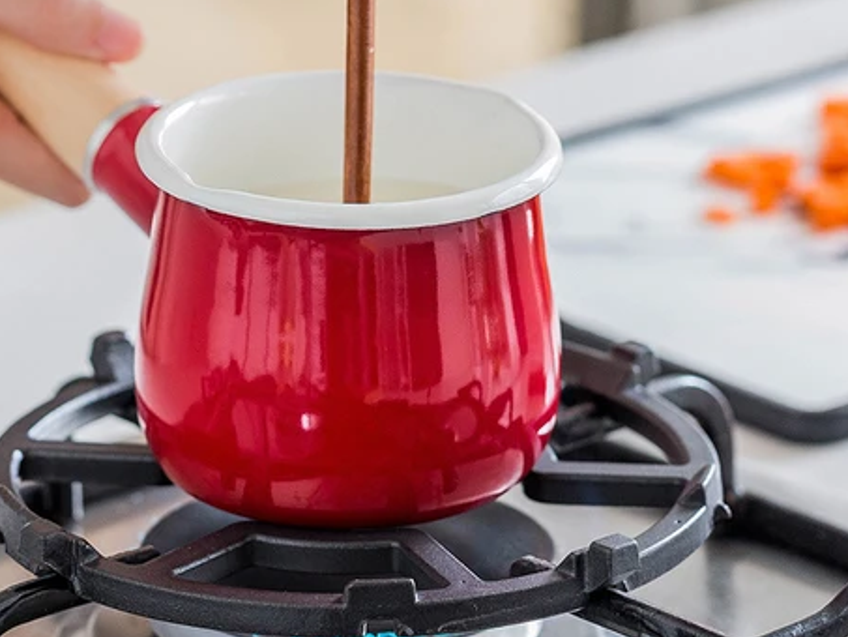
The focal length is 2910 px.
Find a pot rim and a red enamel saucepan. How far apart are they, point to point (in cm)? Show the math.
Pot rim: at (350, 210), depth ≈ 79.9 cm
Red enamel saucepan: at (322, 281), depth ≈ 80.7 cm
Offset across the image ≈ 2.2 cm
Depth offset = 80.7 − 79.9 = 0.8 cm
Straight-line distance = √(offset across the image² + depth offset²) = √(2.2² + 0.8²) = 2.3 cm
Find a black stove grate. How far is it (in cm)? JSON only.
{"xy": [347, 553], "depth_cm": 82.2}
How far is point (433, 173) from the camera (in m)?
0.896
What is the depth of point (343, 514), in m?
0.825
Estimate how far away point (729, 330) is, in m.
1.125
